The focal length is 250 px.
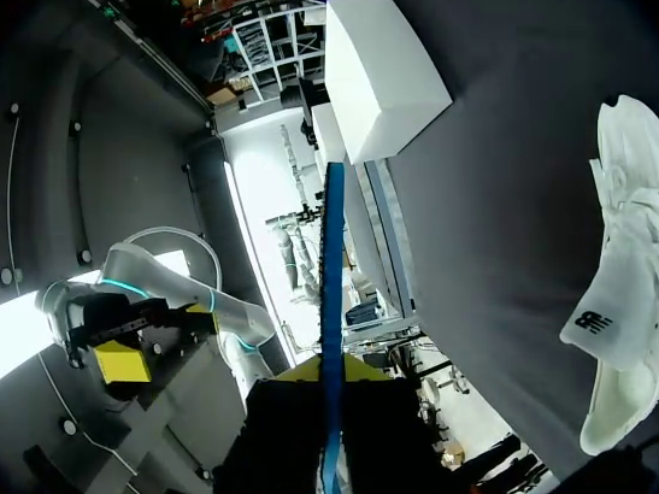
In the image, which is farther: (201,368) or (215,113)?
(215,113)

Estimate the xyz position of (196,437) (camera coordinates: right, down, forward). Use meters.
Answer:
(-1.809, 2.523, 2.318)

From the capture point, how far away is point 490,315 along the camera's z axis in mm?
423

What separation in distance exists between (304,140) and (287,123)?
0.51m

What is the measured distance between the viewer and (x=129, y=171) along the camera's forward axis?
8.522ft

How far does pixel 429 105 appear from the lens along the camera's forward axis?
0.36m

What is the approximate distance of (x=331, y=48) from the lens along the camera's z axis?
1.474ft

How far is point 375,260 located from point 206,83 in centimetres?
438.1

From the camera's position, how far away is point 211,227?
461.8 cm

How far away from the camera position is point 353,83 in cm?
41.5

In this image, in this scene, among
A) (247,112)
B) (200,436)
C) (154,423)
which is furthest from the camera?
(247,112)

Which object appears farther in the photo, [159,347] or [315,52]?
[315,52]

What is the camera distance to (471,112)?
318mm

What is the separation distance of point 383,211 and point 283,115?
4.22 meters

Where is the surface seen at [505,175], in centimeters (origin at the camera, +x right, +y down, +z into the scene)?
(25.8, -11.0, 29.7)

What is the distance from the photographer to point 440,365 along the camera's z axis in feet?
5.43

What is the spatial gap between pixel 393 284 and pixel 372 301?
91.21 inches

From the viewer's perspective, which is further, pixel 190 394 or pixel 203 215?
pixel 203 215

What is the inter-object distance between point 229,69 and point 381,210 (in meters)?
3.32

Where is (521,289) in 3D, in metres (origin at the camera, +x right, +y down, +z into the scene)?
(0.307, 0.064, 0.317)

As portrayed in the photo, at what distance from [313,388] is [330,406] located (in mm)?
10

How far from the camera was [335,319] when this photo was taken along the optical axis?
0.294 ft

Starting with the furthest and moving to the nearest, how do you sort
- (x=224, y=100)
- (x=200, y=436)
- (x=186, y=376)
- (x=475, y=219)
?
1. (x=224, y=100)
2. (x=200, y=436)
3. (x=186, y=376)
4. (x=475, y=219)
